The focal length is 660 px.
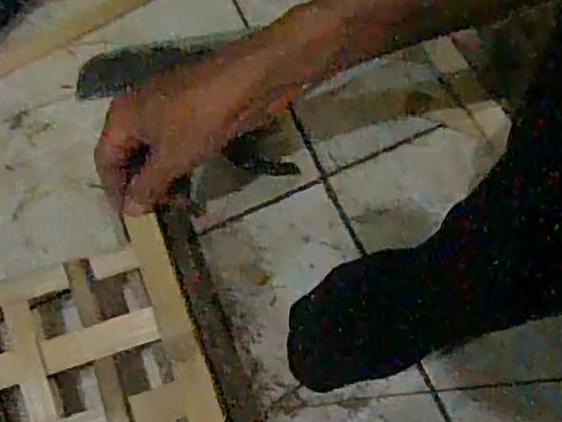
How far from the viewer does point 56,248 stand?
0.52 meters

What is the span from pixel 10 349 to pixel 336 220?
0.26 m

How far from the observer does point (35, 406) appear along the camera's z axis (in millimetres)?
432

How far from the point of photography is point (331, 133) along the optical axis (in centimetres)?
55.4

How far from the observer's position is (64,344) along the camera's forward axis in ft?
1.46

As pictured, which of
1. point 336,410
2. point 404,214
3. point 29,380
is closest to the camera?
point 29,380

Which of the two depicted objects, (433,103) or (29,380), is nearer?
(29,380)

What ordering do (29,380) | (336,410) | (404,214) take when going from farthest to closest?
(404,214) → (336,410) → (29,380)

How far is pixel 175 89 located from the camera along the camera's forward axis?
55.9cm

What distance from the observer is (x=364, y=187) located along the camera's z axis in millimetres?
544

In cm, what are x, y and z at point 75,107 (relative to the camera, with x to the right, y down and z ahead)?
(-16.9, -8.3, 55.9)

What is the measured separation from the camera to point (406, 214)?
0.54m

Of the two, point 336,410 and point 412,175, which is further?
point 412,175

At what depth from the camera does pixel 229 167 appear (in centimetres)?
53.9

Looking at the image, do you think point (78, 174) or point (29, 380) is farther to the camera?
point (78, 174)

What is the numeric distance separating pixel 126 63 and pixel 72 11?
65mm

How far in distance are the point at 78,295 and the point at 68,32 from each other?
241 mm

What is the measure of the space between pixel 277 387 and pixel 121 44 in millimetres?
310

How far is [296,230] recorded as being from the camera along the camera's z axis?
52.9cm

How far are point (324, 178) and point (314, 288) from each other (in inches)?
3.58

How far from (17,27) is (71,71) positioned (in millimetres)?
59

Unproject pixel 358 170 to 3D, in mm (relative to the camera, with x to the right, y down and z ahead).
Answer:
(63, -31, 548)

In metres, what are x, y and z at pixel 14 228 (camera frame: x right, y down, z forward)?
(-0.211, 0.015, 0.527)
